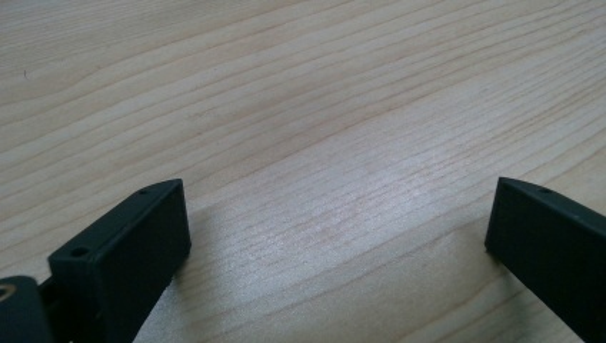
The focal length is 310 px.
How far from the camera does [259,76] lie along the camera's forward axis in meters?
0.14

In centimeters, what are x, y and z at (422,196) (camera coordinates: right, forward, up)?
(4.4, 11.6, -0.9)

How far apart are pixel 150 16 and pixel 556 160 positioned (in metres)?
0.20

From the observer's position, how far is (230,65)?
14.4cm

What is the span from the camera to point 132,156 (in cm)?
12.3

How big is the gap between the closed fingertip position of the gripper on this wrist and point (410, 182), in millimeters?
32

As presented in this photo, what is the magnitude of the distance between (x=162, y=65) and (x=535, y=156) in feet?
0.55

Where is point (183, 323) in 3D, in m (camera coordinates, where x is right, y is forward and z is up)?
(-0.038, 0.097, -0.048)

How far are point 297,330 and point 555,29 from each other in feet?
0.61

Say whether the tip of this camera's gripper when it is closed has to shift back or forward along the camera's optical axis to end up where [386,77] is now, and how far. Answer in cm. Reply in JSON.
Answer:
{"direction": "forward", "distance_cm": 2.7}

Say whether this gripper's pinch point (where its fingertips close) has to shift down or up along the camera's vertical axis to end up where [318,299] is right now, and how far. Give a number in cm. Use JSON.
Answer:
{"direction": "down", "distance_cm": 3.4}

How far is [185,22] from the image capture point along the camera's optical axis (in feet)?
0.52

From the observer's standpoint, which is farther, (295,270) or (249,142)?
(249,142)

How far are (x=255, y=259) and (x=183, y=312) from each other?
0.03m

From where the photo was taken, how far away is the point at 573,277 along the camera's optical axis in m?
0.07

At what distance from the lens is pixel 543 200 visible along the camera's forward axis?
0.07 meters

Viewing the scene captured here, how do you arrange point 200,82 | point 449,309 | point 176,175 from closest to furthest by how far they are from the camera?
1. point 449,309
2. point 176,175
3. point 200,82

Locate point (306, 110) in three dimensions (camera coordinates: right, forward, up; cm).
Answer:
(0.1, 13.3, 2.6)

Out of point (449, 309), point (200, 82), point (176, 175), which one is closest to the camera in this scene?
point (449, 309)

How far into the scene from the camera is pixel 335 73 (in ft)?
0.47

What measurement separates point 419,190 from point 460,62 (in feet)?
0.24

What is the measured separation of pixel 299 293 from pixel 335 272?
0.01 metres

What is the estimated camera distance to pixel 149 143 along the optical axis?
0.13m

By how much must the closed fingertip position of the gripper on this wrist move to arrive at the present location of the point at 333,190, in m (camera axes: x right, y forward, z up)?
(0.002, 0.003, 0.000)

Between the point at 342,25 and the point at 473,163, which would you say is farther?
the point at 342,25

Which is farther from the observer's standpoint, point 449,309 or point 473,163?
point 473,163

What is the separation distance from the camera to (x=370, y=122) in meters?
0.13
